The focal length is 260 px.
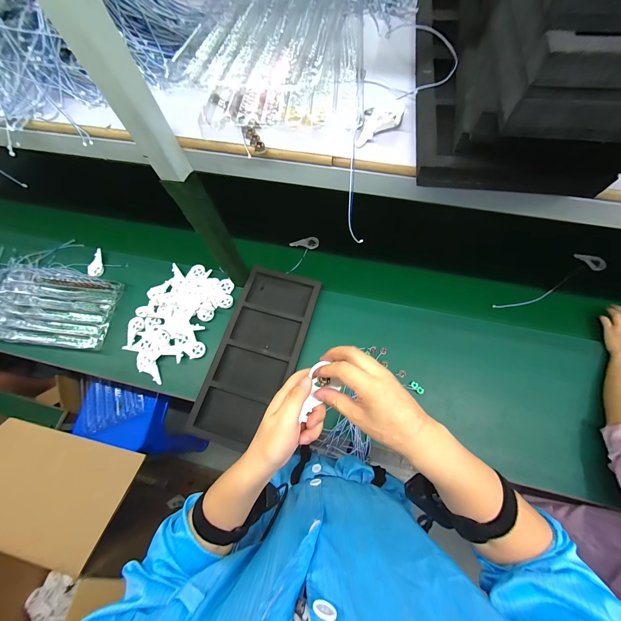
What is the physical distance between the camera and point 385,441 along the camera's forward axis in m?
0.277

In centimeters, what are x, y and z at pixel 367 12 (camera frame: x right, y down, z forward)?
(11.1, -57.6, 50.6)

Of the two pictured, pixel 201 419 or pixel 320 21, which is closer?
pixel 320 21

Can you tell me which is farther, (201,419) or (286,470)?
(201,419)

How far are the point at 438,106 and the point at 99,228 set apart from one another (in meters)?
0.990

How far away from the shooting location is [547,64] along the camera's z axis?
0.200 metres

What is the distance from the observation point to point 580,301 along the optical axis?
0.751 m

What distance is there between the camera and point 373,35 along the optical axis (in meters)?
0.483

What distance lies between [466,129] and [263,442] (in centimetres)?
42.5

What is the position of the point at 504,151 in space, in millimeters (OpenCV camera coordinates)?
(220, -181, 297)

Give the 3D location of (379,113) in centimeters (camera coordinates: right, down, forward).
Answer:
(10.6, -30.1, 40.0)

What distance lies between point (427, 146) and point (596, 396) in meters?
0.786

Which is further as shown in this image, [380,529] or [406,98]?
[406,98]

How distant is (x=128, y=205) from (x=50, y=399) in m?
0.890

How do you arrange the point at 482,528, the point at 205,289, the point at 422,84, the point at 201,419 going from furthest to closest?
the point at 205,289 → the point at 201,419 → the point at 422,84 → the point at 482,528

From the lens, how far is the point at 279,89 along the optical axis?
384 mm

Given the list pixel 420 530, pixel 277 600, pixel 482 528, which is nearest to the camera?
pixel 277 600

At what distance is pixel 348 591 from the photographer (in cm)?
24.1

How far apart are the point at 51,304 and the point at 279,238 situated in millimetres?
729

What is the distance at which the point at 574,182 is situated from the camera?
316 millimetres

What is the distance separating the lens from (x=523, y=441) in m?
0.633

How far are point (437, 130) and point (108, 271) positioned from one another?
0.978 meters

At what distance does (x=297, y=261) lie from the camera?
2.797 feet
